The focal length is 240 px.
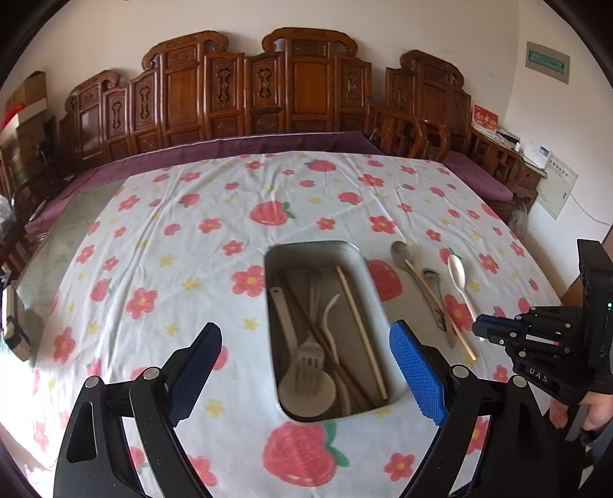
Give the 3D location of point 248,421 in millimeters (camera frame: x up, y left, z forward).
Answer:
(-164, 59, 196)

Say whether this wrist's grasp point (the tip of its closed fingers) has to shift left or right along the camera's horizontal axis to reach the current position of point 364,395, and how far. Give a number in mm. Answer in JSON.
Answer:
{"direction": "right", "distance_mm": 63}

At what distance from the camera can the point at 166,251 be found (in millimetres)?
353

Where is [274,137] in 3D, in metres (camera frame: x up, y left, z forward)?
(0.615, 0.161, 1.058)

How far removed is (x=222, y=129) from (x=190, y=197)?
0.86 metres

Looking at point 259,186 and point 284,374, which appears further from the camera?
point 259,186

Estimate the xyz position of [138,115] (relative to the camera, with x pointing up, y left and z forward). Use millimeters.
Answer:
(835, 966, 903)

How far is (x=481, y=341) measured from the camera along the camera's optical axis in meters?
0.26

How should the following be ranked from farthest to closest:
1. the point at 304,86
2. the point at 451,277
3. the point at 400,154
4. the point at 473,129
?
the point at 473,129 > the point at 304,86 > the point at 400,154 > the point at 451,277

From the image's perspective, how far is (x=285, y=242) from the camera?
0.38 m

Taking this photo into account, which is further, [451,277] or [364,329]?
[451,277]

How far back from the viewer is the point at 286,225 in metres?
0.41

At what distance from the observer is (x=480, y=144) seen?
3.657 feet

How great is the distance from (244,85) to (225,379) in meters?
1.31

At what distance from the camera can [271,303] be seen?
0.28 metres

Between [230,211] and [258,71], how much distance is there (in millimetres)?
1036

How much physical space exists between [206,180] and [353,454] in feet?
1.96

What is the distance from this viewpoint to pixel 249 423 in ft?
0.64

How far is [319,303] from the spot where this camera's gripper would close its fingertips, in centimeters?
17.3

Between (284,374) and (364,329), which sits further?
(364,329)

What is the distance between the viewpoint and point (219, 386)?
8.62 inches

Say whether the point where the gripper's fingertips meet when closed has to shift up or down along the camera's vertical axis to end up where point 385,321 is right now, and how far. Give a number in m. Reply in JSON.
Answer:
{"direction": "down", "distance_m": 0.029}

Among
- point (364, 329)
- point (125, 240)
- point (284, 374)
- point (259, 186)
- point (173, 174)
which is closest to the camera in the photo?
point (284, 374)

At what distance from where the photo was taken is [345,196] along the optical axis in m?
0.49

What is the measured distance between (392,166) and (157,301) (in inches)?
26.64

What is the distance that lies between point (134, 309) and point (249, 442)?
240 mm

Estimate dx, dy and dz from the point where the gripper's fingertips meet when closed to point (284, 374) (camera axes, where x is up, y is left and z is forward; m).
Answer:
(-0.084, 0.022, 0.094)
